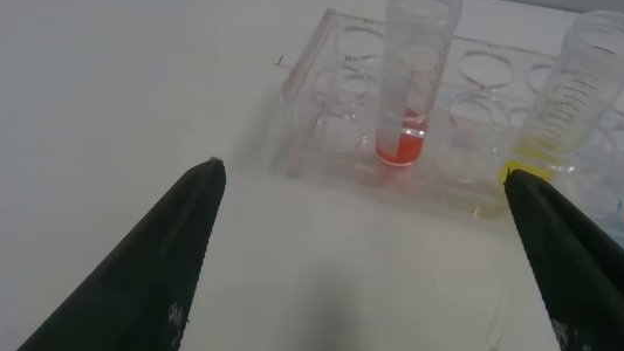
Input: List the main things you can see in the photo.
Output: Two tubes, clear rack, gripper fingers, pale surface
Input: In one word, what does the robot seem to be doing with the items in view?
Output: Sorting
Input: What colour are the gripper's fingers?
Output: Black or very dark
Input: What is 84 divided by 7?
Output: 84 divided by 7 is 12.
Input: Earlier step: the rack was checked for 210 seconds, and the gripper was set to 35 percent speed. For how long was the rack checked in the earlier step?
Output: The rack was checked for 210 seconds.
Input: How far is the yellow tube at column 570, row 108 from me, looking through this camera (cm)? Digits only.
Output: 15.8
